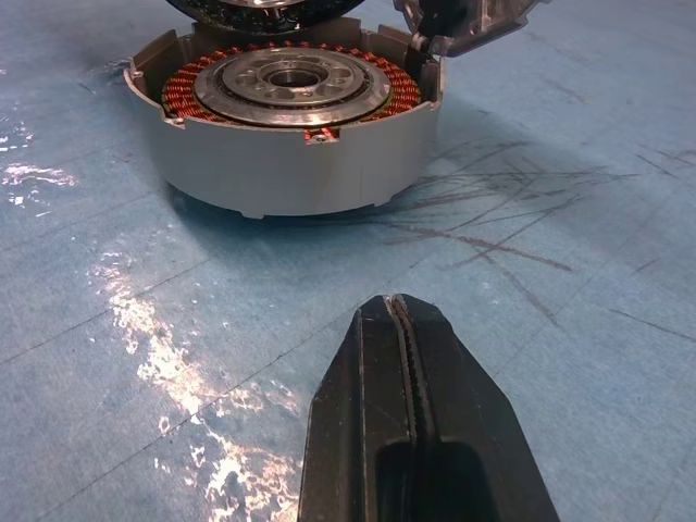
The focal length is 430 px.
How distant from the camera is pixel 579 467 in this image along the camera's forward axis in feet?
0.296

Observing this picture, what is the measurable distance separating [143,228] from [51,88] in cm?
11.0

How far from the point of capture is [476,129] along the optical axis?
178mm

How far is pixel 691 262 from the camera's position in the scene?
0.433ft

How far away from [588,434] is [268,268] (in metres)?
0.088

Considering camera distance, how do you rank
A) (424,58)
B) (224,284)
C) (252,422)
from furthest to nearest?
(424,58)
(224,284)
(252,422)

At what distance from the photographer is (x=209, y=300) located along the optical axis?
11.3 cm

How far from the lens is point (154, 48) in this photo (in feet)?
0.452

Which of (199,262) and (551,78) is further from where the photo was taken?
(551,78)

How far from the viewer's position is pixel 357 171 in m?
0.112

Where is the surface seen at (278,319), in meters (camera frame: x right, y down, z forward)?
(-0.016, 0.015, 0.110)

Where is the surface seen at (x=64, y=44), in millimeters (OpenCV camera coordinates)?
(-144, -112, 219)

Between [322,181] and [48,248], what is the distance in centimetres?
8.2

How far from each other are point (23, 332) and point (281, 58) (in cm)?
11.5

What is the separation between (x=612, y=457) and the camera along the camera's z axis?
9.2 centimetres

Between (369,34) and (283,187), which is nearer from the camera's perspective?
(283,187)

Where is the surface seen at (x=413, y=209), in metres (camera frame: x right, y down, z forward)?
(0.024, -0.017, 0.142)

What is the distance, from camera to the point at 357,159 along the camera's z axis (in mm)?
110

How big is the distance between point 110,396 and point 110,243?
5.0cm

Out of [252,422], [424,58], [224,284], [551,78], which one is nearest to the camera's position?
[252,422]

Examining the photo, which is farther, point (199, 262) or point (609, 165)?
point (609, 165)

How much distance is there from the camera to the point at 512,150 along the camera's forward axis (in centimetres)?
16.8

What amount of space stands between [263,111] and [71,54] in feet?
0.504
